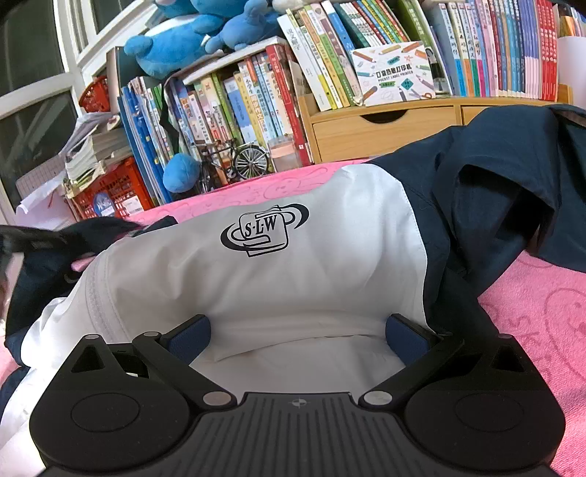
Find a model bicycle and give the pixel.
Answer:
[234, 161]

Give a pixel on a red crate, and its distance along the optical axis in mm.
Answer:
[109, 191], 524 mm

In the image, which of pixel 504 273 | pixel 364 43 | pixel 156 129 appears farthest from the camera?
pixel 156 129

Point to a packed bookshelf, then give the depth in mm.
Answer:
(366, 55), 311 mm

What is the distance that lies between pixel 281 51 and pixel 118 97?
13.02 inches

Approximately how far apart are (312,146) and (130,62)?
434 millimetres

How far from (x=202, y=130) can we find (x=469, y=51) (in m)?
0.479

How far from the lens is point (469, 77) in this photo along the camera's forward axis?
29.7 centimetres

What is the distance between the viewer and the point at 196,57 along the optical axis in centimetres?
38.6

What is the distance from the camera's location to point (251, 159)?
0.476 m

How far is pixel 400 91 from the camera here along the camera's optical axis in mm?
329

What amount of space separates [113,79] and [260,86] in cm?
31.7

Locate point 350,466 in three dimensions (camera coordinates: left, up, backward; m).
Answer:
(-0.009, -0.036, -0.036)

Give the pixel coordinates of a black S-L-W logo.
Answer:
[265,229]

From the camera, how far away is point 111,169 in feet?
1.425

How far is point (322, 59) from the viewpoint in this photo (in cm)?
38.1

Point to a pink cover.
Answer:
[542, 312]

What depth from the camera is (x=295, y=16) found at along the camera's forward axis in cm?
34.1

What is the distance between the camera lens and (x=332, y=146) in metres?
0.400

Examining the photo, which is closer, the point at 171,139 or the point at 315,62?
the point at 315,62

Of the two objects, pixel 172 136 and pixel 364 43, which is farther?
pixel 172 136

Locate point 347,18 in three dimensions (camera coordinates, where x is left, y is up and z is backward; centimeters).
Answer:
(-7.9, 38.1, -32.7)
